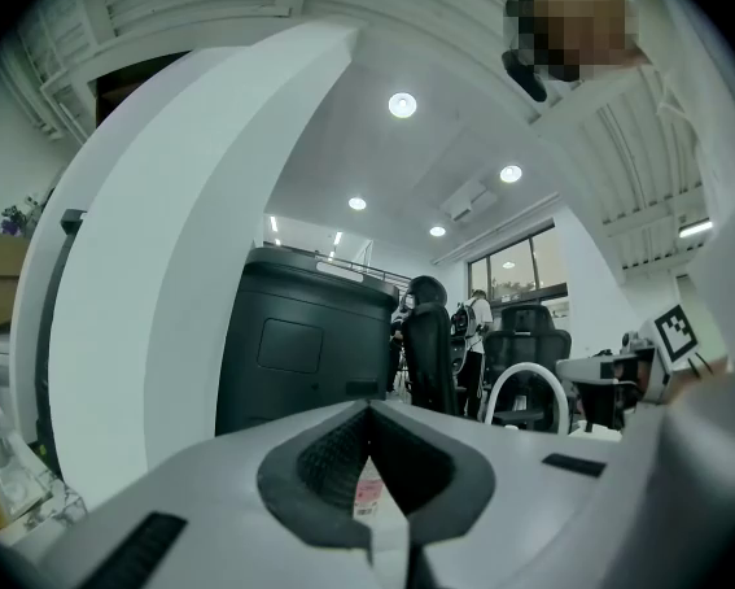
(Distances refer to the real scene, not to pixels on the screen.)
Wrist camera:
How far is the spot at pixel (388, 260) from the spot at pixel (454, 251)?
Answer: 2.36 meters
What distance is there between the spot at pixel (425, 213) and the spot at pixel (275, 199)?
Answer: 4.57 meters
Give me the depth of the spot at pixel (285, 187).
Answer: 5.17 meters
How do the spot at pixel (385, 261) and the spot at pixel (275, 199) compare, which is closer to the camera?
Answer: the spot at pixel (275, 199)
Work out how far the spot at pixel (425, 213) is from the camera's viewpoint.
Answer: 5.57 meters
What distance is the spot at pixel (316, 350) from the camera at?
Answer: 0.50 meters
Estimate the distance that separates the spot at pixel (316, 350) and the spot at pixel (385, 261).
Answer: 6.27 meters
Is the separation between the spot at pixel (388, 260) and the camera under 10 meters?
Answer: yes
